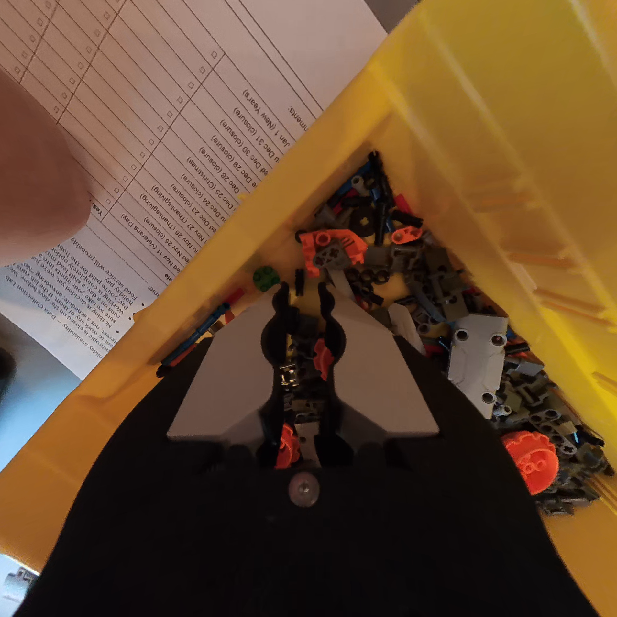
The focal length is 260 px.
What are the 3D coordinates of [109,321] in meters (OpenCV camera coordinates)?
(-0.136, 0.009, 0.177)

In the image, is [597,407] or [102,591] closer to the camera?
[102,591]

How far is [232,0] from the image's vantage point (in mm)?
117

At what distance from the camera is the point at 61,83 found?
13.3cm

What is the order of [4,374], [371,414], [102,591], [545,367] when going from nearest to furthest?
[102,591] → [371,414] → [545,367] → [4,374]

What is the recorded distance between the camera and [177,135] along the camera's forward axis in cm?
13.7

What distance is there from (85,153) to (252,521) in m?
0.193

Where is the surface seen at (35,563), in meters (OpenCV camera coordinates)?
(-0.103, 0.096, 0.098)

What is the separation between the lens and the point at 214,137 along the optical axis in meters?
0.136

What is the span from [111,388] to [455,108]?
0.595 ft

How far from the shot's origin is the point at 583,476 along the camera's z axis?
0.567 feet

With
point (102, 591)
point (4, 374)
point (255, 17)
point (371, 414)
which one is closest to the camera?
point (102, 591)

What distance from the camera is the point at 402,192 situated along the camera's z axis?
0.428 ft

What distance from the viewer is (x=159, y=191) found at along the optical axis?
0.147 meters

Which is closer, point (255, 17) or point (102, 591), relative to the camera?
point (102, 591)

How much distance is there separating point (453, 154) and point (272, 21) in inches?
4.32

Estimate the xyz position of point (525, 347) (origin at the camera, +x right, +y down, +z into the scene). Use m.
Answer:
(0.114, 0.020, 0.138)

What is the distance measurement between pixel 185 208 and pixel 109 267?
0.216 ft

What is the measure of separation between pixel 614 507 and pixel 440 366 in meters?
0.151

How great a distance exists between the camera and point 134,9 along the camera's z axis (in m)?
0.120

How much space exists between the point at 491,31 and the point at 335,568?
0.098 metres

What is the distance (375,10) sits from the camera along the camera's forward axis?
11.5 centimetres

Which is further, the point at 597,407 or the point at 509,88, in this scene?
the point at 597,407
